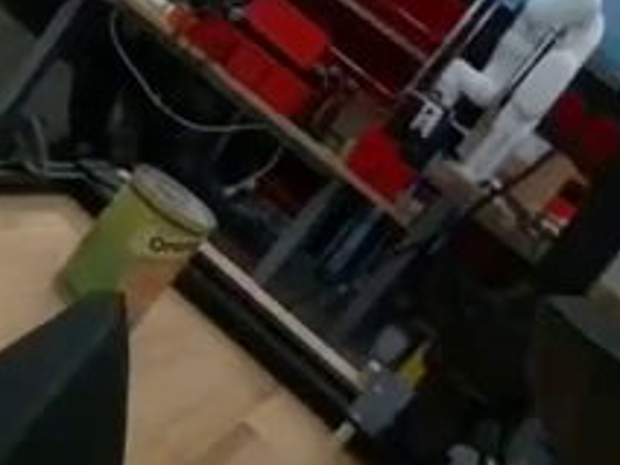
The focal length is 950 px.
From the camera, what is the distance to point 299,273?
3.560 meters

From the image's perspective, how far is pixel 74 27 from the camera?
3.641 metres

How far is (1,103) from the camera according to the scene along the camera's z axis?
389.3 centimetres

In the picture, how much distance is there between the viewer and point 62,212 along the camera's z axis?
78.1 centimetres

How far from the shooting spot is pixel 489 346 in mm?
743

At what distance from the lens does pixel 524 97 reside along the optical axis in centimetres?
279.4

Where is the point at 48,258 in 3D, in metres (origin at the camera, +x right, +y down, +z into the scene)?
(-0.189, 0.018, 0.676)

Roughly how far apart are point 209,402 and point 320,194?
2797mm

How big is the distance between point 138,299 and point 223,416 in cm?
10.0

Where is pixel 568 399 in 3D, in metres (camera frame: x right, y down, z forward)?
(0.026, 0.017, 0.099)

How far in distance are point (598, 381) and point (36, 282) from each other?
0.578 m

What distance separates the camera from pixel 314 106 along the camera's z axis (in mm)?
3437

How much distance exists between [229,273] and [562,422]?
0.805 metres

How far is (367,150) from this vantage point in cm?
327.5

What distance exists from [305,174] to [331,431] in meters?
2.820

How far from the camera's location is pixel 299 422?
29.67 inches

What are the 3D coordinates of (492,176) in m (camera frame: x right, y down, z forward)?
(0.546, -0.172, 2.890)
